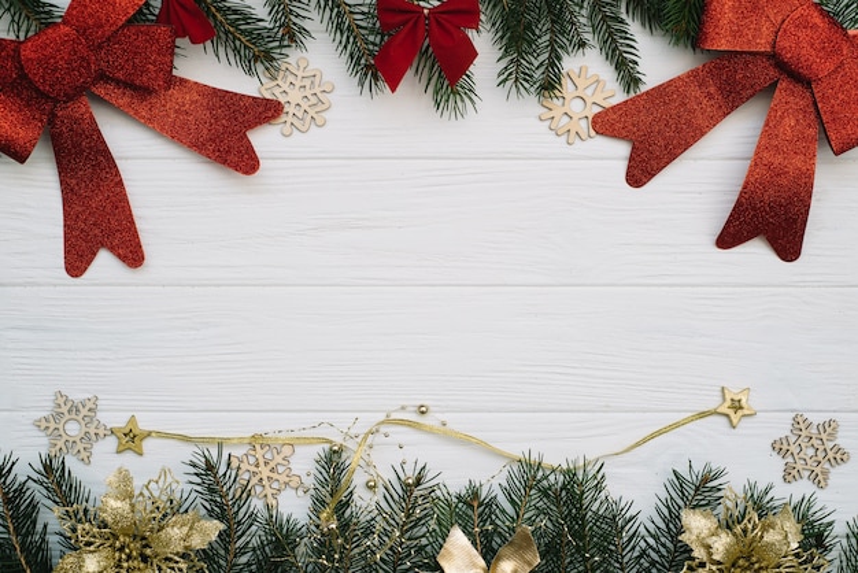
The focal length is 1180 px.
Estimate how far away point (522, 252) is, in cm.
62.8
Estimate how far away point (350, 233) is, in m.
0.626
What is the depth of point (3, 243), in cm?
62.4
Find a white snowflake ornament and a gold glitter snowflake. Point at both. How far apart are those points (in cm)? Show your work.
White snowflake ornament: pixel (810, 450), depth: about 63.6 cm
Gold glitter snowflake: pixel (576, 104), depth: about 62.3 cm
Gap in the image plane: about 22.5 cm
Depth gap = 63.6 - 62.3 = 1.3 cm
Straight-line distance = sqrt(gap in the image plane^2 + depth gap^2) = sqrt(22.5^2 + 1.3^2) = 22.5 cm
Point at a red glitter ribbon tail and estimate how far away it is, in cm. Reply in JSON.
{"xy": [198, 117], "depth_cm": 61.2}
